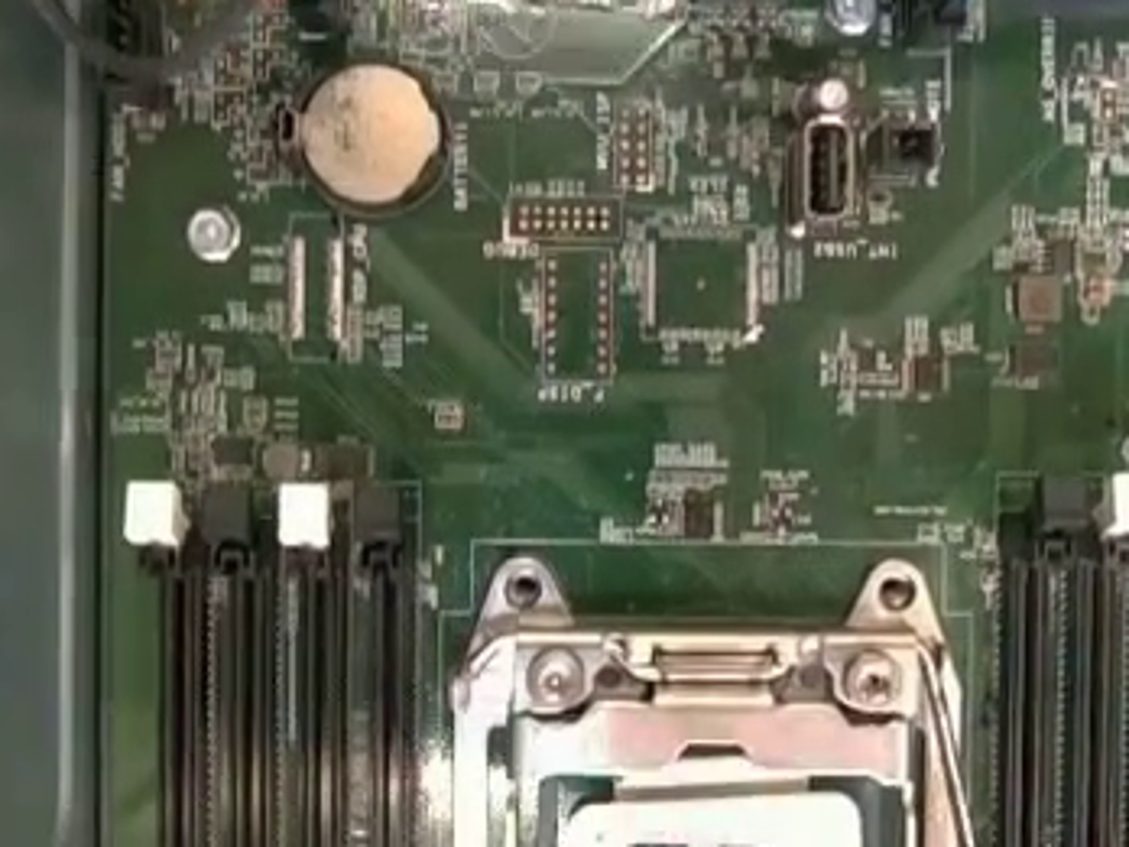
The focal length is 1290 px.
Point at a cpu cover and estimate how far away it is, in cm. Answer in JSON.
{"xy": [718, 735], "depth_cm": 18.6}
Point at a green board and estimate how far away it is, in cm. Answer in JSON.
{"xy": [669, 264], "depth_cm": 19.3}
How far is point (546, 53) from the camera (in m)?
0.192
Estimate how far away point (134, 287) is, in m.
0.189
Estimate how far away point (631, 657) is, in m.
0.186
